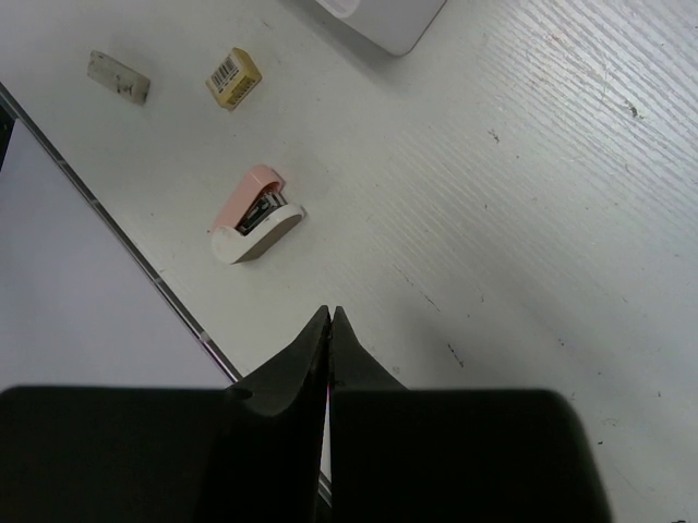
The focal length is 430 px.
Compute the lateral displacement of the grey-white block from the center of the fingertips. left: 17.0 cm
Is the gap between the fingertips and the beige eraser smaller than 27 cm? yes
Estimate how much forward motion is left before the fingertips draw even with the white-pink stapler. ~11.8 cm
